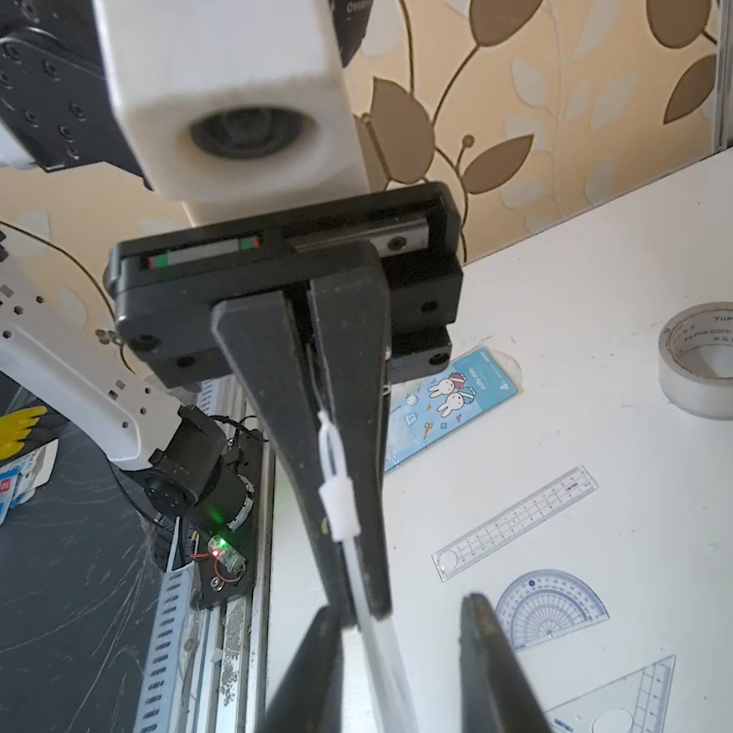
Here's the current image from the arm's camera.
Would the hand remain short of the triangular ruler at (608, 726) following a 6.3 centimetres forward move along its axis? yes
Should the hand be moved left or right to match up with the triangular ruler at (608, 726)? Right, as far as I can tell.
